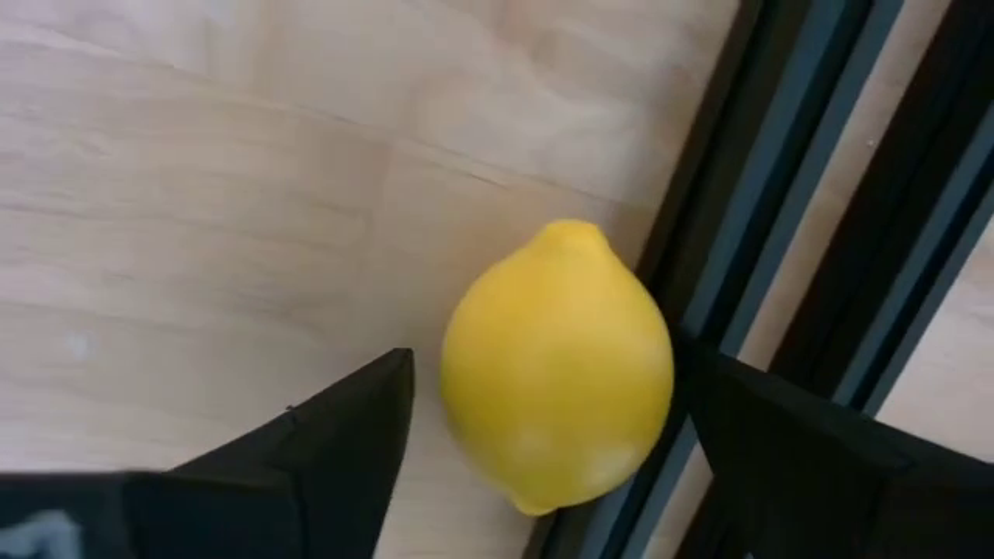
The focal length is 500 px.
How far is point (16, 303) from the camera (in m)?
0.085
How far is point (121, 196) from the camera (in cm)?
8.3
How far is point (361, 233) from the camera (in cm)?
9.6
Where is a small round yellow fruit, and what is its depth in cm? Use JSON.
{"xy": [559, 365], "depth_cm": 8.5}
